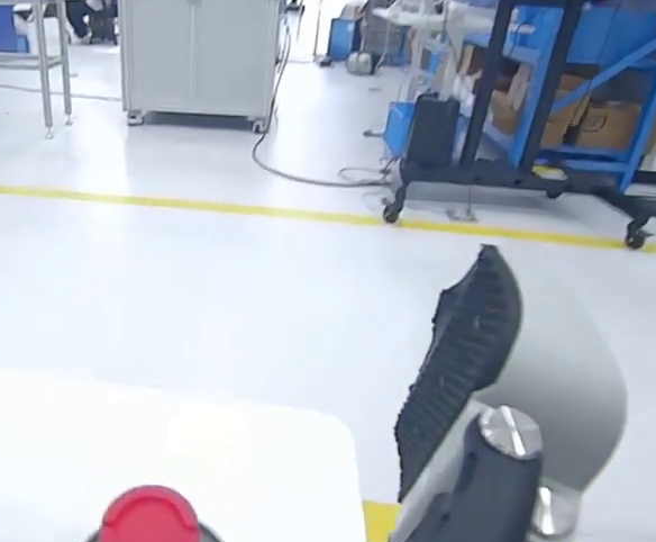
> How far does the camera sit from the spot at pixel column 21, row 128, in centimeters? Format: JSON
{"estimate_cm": 325.2}
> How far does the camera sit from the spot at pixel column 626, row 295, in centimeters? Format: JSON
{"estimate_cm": 237.5}
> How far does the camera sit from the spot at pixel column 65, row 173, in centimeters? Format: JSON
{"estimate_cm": 264.4}
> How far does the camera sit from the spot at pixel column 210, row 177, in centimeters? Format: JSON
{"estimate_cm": 288.2}
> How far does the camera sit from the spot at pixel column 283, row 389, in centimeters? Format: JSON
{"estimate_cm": 148.6}
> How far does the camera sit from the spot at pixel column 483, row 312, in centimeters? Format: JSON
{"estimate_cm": 9.7}
